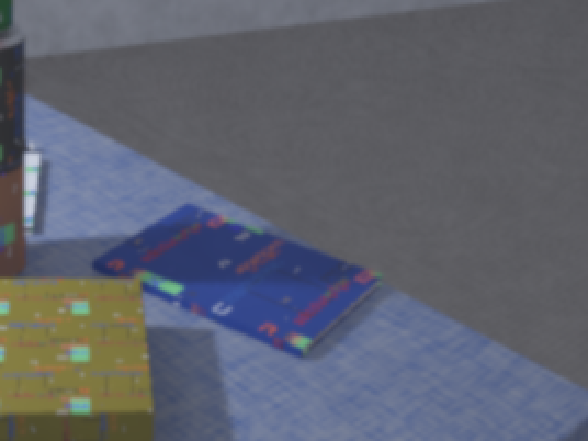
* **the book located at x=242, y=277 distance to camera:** 975 millimetres.
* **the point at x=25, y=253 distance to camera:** 961 millimetres.
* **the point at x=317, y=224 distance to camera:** 2812 millimetres.
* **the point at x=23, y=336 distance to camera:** 803 millimetres.
